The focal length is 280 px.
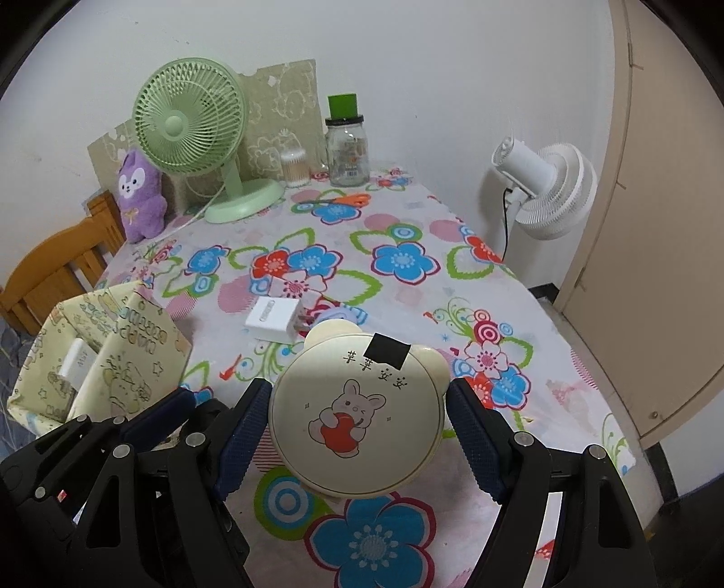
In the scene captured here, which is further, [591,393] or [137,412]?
[591,393]

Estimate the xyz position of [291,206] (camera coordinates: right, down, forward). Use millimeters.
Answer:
(-123, -188, 469)

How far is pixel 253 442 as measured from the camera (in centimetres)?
9.1

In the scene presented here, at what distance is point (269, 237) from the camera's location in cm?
39.8

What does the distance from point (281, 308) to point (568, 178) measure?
26.33 inches

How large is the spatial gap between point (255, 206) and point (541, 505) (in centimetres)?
53.8

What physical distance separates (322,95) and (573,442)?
0.702 meters

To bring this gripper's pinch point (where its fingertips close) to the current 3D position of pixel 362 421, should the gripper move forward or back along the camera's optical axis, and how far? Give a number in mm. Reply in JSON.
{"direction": "back", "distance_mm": 24}

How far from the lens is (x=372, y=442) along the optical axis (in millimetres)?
100

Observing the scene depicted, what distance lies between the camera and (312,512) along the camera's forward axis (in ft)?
0.493

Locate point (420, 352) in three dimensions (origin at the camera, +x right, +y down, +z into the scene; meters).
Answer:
(0.027, 0.019, 0.122)

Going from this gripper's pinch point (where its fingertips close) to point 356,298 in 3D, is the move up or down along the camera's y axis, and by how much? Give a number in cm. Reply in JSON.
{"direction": "up", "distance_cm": 4.8}

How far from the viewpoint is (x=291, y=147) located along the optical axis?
1.775 feet

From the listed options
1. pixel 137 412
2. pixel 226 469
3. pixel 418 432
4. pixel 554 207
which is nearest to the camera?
pixel 226 469

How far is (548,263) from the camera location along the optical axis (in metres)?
1.036

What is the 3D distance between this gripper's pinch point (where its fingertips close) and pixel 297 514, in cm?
11.3

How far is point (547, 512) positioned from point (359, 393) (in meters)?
0.174

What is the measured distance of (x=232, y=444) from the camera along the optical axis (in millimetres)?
72

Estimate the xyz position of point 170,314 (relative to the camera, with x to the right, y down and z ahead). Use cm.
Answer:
(-23.9, 0.5, 29.5)

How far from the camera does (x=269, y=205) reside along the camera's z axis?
1.578 ft

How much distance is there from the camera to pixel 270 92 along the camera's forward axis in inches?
17.26

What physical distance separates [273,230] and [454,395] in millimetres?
382

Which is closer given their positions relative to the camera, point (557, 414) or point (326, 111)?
point (557, 414)

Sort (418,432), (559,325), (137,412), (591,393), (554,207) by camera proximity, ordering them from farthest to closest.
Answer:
1. (559,325)
2. (554,207)
3. (591,393)
4. (137,412)
5. (418,432)

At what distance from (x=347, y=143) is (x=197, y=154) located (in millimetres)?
265

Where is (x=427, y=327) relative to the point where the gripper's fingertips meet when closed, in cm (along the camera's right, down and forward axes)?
(6.2, -2.0, 12.6)

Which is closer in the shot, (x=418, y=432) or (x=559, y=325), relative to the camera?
(x=418, y=432)
